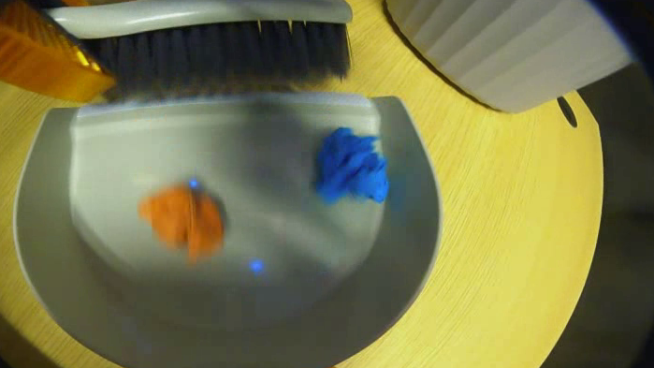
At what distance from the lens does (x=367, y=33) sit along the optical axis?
9.22 inches

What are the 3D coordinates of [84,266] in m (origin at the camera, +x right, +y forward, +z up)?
(-0.122, 0.111, -0.048)

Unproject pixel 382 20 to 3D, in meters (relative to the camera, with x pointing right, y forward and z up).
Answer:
(0.068, 0.247, 0.175)

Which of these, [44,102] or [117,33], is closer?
[117,33]

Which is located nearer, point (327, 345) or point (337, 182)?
point (327, 345)

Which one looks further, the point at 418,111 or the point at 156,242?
the point at 418,111

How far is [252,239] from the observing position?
0.152 meters

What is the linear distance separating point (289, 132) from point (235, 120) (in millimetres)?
32

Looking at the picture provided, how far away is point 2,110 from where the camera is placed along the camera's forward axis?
0.126 m

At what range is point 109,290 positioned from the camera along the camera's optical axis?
0.113 meters

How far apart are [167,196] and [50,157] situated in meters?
0.075

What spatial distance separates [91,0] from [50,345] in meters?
0.348

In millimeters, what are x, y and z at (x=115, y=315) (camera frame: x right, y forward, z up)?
(-97, 103, -72)

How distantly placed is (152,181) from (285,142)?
7.8cm

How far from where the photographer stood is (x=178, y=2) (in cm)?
9.9

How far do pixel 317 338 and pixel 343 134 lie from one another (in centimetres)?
12.1

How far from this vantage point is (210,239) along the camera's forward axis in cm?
14.4

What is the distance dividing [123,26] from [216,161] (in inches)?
3.74

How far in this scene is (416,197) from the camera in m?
0.158

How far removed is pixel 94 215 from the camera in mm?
126

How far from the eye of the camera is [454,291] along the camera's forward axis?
0.193 meters
